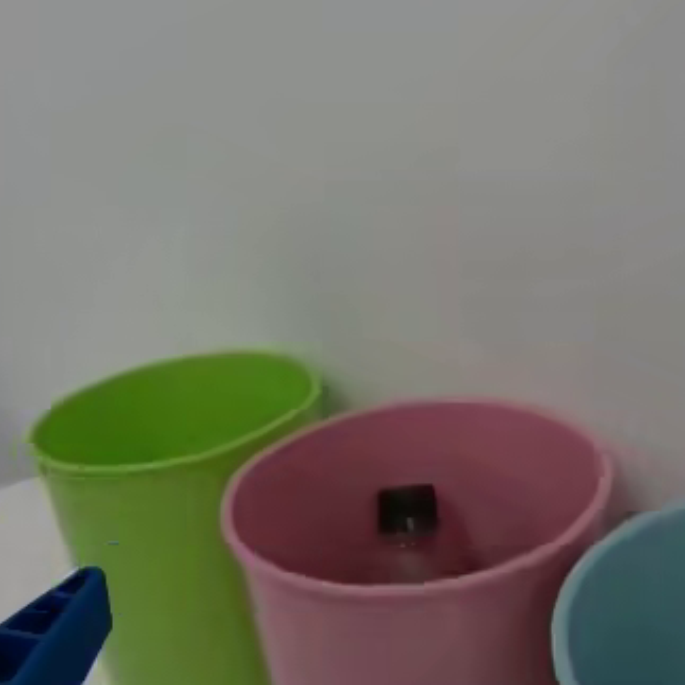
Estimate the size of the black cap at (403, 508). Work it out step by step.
True size: about 3.1 cm
Edge pixels: (378, 508), (437, 508)
Size in the image = 437 - 378 = 59 px
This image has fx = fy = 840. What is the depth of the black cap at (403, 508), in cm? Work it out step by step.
Depth = focal length * true size / size in the image = 840 * 3.1 / 59 = 44.1 cm
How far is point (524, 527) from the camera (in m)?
0.421
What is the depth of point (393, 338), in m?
0.471
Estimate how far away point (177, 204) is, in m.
0.570
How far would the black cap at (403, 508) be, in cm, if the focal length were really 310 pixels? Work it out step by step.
Depth = focal length * true size / size in the image = 310 * 3.1 / 59 = 16.3 cm
